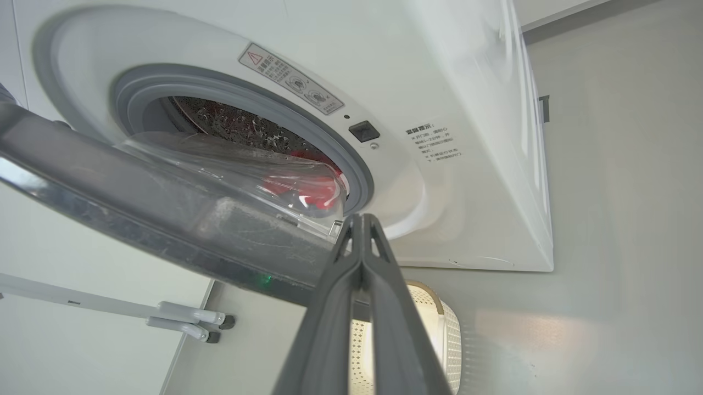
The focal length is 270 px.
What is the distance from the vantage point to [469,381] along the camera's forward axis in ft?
1.503

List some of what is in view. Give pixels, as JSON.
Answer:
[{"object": "large round glossy black door", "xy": [110, 192]}, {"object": "big white front-loading washer", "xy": [440, 83]}]

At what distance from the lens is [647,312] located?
33.8 cm
